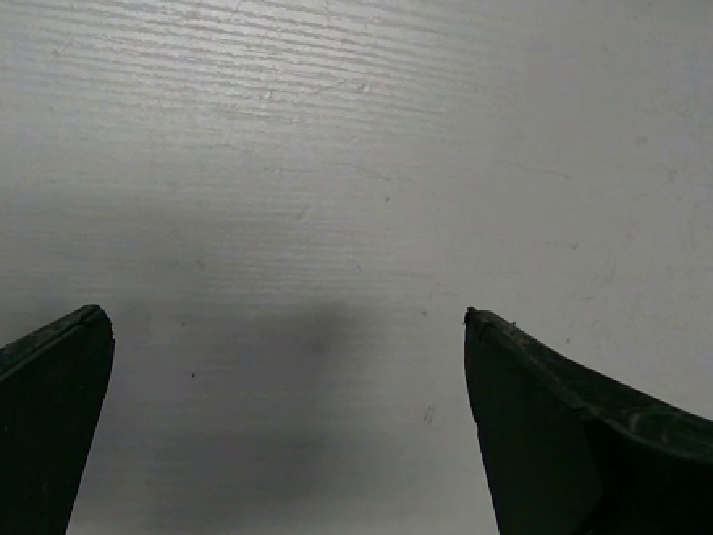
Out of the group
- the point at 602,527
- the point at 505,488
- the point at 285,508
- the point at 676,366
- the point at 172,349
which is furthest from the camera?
the point at 676,366

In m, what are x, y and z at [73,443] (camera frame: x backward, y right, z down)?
(-0.123, -0.057, 0.035)

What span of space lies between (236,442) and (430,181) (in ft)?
0.35

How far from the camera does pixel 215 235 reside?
0.632 feet

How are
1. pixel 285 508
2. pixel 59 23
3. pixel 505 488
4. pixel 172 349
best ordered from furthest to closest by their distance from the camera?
pixel 285 508, pixel 172 349, pixel 59 23, pixel 505 488

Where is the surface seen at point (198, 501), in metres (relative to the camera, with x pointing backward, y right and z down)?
(-0.208, -0.053, 0.078)

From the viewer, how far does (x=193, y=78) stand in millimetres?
182

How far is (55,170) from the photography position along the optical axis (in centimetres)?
17.6

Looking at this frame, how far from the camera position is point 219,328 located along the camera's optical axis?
199 mm

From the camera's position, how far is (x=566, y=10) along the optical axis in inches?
8.26

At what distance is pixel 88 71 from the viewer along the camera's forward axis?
0.17 meters

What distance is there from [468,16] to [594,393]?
14.4 centimetres

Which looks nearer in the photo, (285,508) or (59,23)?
(59,23)

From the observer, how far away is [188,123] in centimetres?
18.4

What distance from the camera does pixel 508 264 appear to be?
222 mm

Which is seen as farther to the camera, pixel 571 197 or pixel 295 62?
pixel 571 197

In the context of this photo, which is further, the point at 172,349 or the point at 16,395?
the point at 172,349

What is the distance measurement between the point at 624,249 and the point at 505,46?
0.09 meters

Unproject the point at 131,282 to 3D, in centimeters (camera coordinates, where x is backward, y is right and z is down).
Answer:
(-18.8, -6.8, 0.4)

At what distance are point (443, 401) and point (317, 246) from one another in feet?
0.24

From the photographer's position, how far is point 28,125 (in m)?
0.17

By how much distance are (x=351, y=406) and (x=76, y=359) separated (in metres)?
0.11

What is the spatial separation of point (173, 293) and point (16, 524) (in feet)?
0.32
